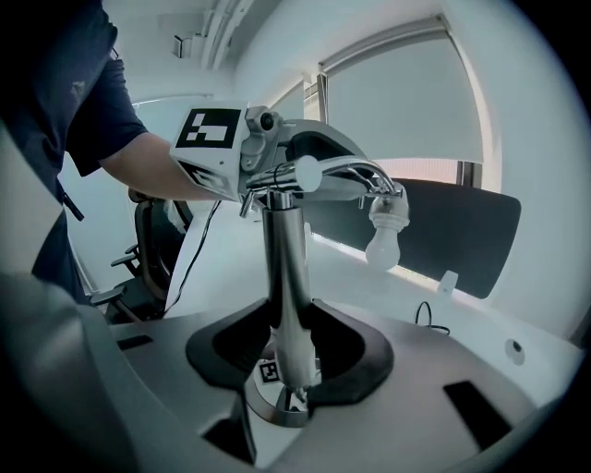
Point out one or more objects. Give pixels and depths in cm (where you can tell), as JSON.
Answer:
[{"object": "upright post", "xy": [283, 276], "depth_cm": 8.4}, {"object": "dark office chair", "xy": [138, 248]}]

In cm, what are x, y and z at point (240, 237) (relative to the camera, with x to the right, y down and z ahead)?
(-29.9, 2.4, 73.5)

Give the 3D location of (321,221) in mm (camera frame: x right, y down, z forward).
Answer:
(118, -54, 608)

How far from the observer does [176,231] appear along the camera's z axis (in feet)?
4.25

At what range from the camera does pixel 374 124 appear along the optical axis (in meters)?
0.49

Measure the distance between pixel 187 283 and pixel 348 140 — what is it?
585mm

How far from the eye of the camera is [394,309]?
26.0 centimetres

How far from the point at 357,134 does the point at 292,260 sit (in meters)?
0.78

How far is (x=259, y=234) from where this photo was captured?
756 mm

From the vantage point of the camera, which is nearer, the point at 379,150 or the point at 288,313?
the point at 288,313

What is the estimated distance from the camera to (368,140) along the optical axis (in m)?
0.55

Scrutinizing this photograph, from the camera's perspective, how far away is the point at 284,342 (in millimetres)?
91

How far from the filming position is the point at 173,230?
1268 millimetres

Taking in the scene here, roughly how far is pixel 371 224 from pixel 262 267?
39.6 centimetres

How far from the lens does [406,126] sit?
0.39 meters

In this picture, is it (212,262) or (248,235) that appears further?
(248,235)

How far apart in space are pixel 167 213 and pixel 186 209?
0.21 metres

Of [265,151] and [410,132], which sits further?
[410,132]
